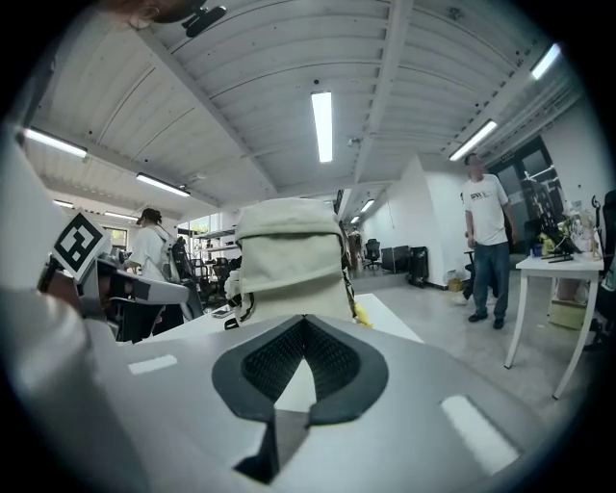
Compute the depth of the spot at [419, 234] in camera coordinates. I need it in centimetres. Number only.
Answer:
273.3
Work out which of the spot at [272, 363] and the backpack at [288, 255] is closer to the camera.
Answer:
spot at [272, 363]
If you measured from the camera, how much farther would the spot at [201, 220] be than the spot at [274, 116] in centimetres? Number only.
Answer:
254.2
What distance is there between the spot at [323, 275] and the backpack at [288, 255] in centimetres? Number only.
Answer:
9.2
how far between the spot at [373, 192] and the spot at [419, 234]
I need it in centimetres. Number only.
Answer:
201.1
